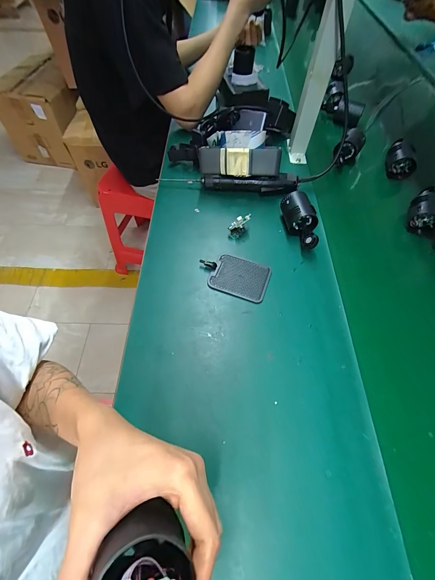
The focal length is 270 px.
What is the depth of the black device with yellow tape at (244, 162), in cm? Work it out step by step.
Edges: (199, 162), (280, 162)
Actual span ≈ 15.9 cm
Apparent span = 280 - 199 = 81 px
Distance = focal length × actual span / apparent span = 270 × 15.9 / 81 = 53.0 cm
